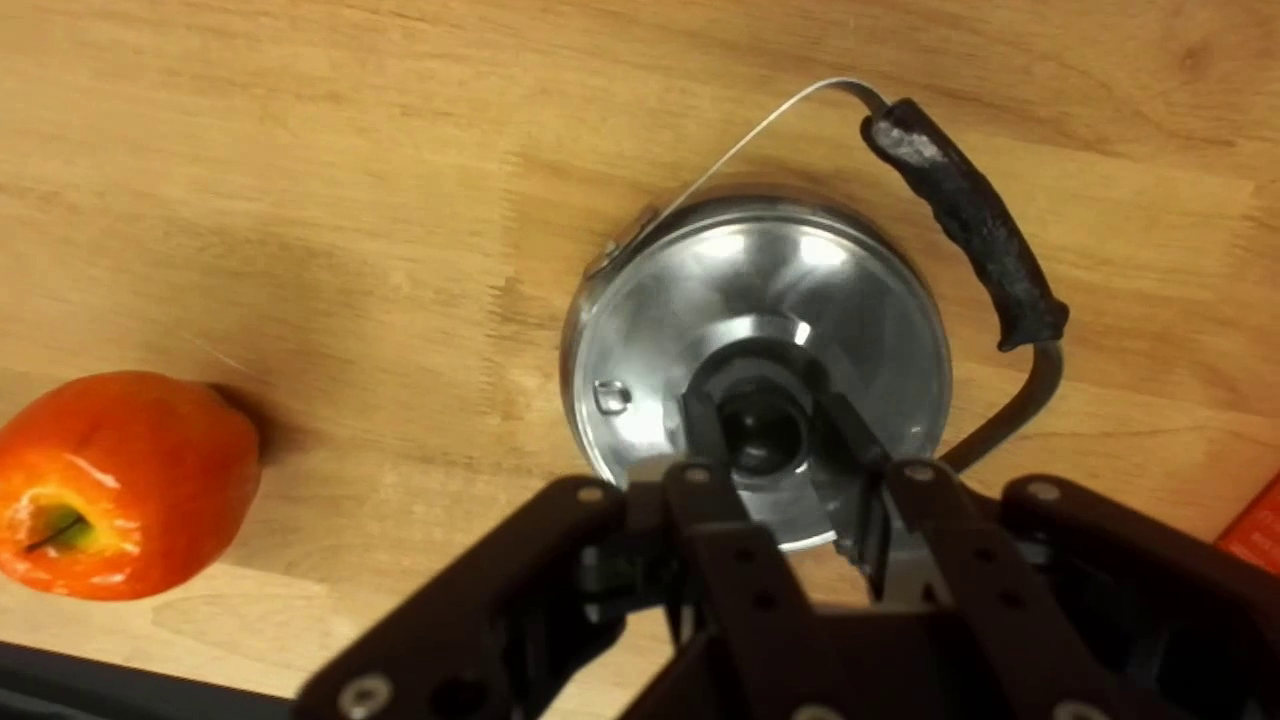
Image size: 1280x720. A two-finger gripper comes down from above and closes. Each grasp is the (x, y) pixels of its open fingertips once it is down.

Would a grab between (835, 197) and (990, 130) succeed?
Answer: Yes

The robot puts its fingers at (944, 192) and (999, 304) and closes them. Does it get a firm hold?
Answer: No

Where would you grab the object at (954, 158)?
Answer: [[906, 274], [1040, 224]]

